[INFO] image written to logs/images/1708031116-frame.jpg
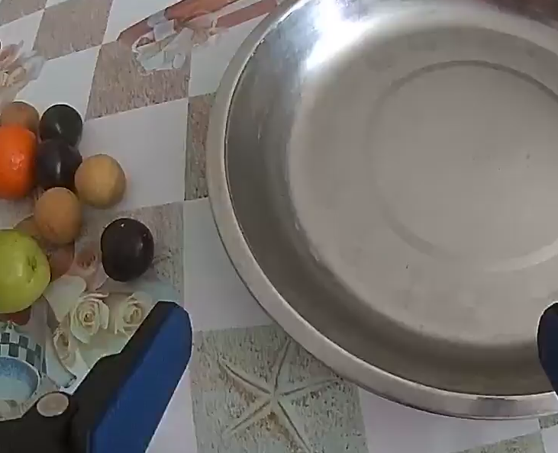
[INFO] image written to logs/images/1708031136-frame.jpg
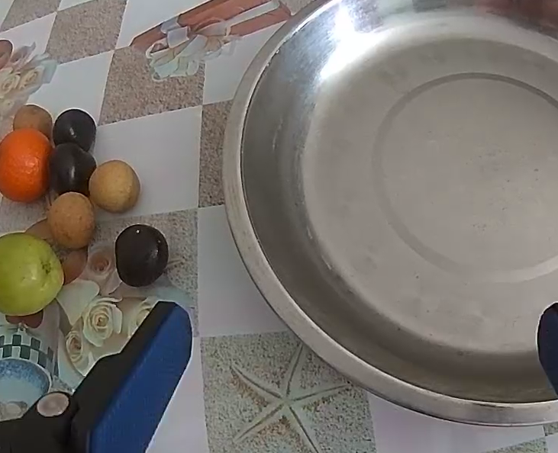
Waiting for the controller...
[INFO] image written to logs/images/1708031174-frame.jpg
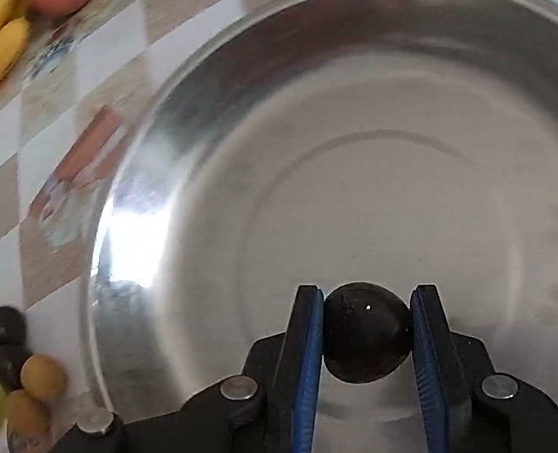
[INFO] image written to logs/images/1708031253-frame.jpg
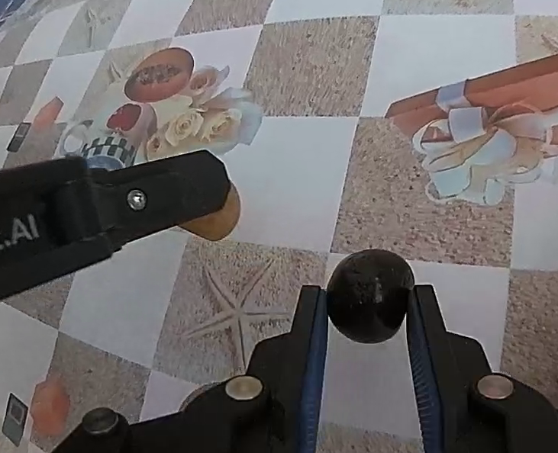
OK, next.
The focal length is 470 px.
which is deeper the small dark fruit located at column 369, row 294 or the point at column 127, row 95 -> point at column 127, row 95
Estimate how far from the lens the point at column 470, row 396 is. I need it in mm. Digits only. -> 76
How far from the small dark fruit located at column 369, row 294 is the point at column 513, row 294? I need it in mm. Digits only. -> 60
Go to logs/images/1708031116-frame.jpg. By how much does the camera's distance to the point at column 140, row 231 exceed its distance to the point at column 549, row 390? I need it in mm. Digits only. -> 69
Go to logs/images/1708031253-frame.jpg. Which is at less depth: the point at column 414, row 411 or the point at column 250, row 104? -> point at column 414, row 411
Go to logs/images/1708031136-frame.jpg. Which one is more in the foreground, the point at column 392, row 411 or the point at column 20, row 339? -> point at column 392, row 411
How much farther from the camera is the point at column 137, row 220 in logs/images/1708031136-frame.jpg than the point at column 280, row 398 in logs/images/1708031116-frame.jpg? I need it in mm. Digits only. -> 51
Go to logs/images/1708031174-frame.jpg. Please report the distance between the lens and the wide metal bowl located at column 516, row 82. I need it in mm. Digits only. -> 160
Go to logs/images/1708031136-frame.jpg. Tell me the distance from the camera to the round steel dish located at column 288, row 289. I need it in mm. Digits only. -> 168
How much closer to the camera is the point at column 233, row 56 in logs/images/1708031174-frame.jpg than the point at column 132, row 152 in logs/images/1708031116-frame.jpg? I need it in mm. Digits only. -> 36
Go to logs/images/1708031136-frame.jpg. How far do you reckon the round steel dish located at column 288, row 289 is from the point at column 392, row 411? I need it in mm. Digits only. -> 65
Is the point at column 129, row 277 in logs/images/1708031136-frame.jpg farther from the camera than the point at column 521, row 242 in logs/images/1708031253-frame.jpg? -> Yes.
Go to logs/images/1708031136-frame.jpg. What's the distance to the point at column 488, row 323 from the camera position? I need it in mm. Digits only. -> 177
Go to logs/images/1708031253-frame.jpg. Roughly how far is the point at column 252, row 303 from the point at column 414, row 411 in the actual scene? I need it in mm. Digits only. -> 75
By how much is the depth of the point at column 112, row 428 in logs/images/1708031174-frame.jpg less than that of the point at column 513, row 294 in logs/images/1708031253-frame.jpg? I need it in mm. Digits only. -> 68
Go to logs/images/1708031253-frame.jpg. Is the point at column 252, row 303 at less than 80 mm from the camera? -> No.
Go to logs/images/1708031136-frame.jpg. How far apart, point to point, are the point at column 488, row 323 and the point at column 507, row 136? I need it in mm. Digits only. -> 96
